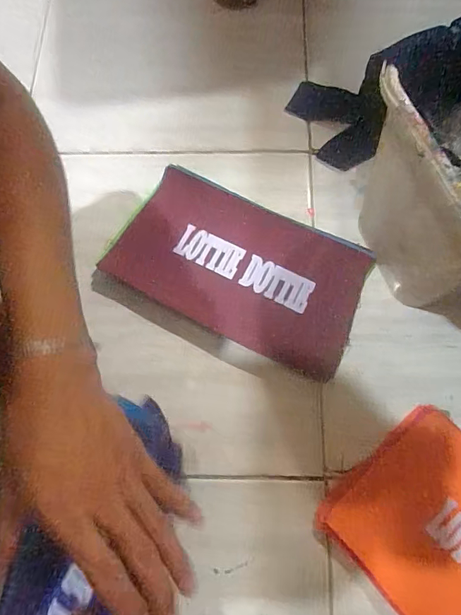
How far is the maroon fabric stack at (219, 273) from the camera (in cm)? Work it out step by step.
Opposite edges: (127, 224), (353, 323)
True size ≈ 29.7 cm
Size in the image = sqrt((353 - 127)^2 + (323 - 224)^2) = 247 px
Focal length ≈ 430 px
Depth = focal length * true size / size in the image = 430 * 29.7 / 247 = 51.7 cm
